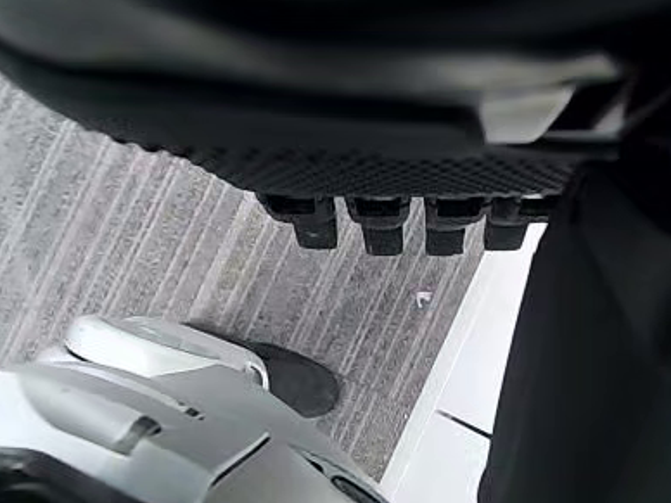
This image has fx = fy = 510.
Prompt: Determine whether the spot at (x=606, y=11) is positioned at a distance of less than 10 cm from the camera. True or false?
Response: True.

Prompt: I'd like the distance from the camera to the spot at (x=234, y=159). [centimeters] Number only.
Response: 7.7

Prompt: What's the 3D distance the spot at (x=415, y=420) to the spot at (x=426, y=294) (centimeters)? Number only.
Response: 15.2

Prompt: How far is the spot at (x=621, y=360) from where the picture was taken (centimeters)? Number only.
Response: 4.4

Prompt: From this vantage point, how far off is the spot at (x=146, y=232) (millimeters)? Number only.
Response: 620

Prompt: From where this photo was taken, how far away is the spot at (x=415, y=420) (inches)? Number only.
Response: 21.9

